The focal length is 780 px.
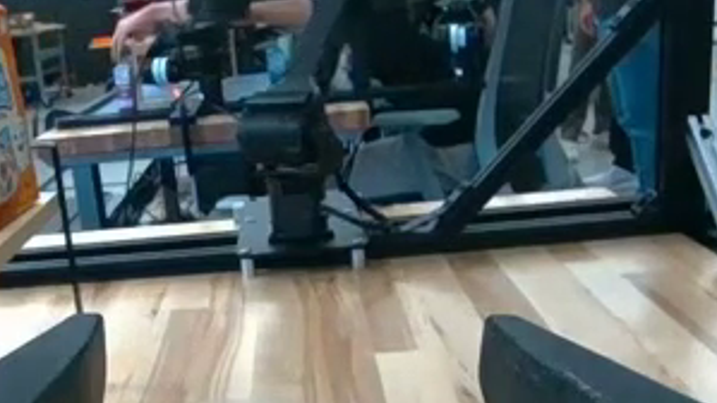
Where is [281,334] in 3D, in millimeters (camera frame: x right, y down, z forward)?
(-63, 107, 618)

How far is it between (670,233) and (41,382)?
0.80m

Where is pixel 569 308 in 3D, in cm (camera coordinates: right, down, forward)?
(16.2, 8.4, 64.3)

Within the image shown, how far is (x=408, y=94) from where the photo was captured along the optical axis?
207.9 cm

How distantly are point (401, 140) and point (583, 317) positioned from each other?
1626mm

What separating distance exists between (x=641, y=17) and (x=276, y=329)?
42.8 cm

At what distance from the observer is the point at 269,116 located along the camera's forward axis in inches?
28.52

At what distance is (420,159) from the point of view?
2.22m

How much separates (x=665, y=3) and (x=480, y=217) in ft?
0.83

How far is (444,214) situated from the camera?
783 mm

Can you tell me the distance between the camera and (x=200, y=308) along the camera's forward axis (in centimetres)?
67.6

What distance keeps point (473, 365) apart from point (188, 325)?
9.38 inches

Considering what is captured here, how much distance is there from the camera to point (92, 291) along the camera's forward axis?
0.73m

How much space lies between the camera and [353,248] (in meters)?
0.76

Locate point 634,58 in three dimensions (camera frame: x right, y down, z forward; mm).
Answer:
(270, -142, 832)

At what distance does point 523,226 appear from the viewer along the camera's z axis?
794 mm

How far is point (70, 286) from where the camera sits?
2.466ft
